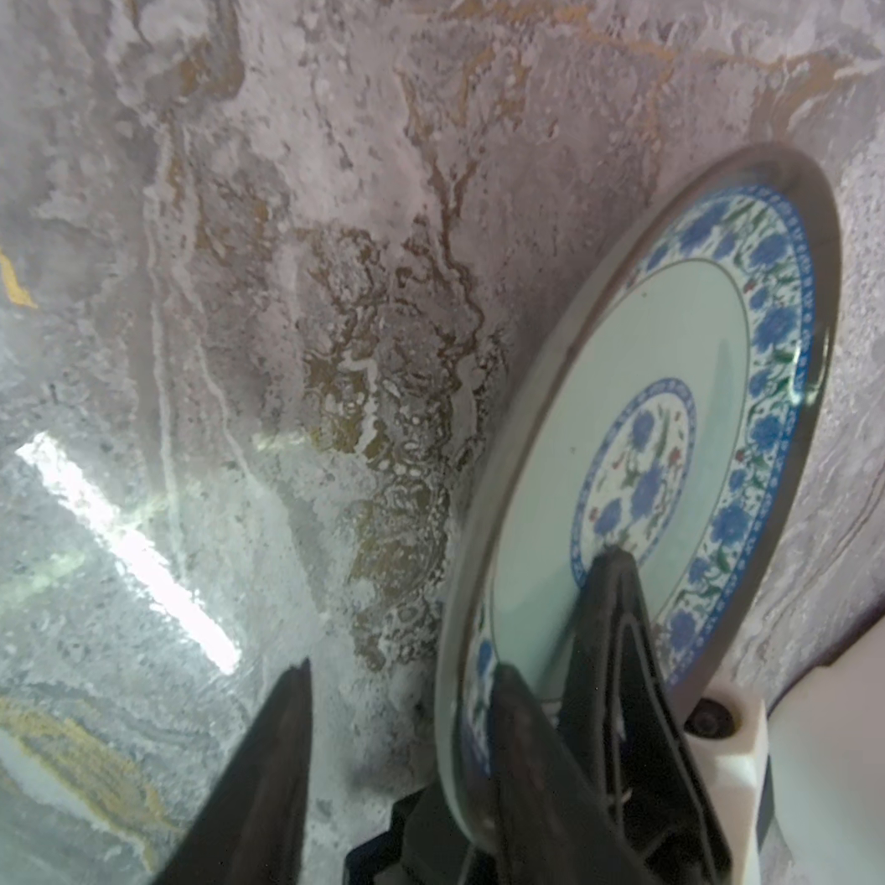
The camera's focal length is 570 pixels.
the plate @ 649,450 horizontal offset from tool tip - Right by 6.7 centimeters
depth to the plate @ 649,450 - 14.7 centimeters
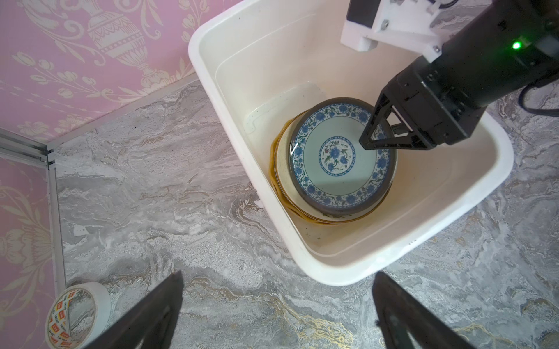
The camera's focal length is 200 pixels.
the blue-patterned plate @ 342,176 horizontal offset from tool tip - Right by 9.9 centimeters
depth to the blue-patterned plate @ 342,176 - 28.9 centimeters
